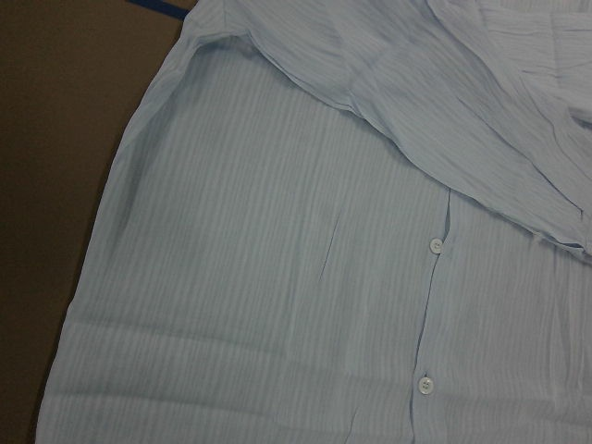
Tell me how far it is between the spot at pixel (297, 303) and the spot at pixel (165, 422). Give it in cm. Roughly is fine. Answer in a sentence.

The distance separating the spot at pixel (297, 303) and the spot at pixel (165, 422) is roughly 12 cm.

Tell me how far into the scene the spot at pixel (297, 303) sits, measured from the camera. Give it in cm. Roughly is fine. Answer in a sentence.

The spot at pixel (297, 303) appears at a camera distance of 31 cm.

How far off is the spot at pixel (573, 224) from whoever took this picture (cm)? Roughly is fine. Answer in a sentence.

The spot at pixel (573, 224) is at a depth of 39 cm.

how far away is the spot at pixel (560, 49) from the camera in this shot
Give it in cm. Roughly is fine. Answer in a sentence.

From the viewpoint of this photo, the spot at pixel (560, 49) is 43 cm away.

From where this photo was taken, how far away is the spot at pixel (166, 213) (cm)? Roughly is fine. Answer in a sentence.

Relative to the camera, the spot at pixel (166, 213) sits at a depth of 30 cm.

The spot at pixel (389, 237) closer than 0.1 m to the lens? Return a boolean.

False

